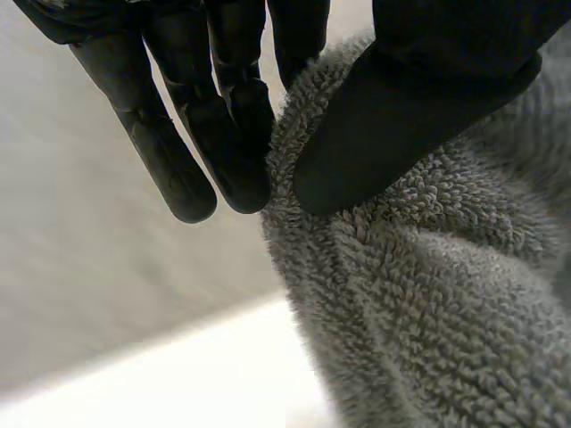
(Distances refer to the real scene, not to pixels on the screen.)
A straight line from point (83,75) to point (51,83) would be 4 centimetres long.
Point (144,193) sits 52 centimetres from the camera.
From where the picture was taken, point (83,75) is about 47 centimetres away.
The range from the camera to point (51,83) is 45 centimetres.
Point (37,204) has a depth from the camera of 44 centimetres.
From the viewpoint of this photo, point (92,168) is 48 centimetres away.
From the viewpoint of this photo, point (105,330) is 48 centimetres away.
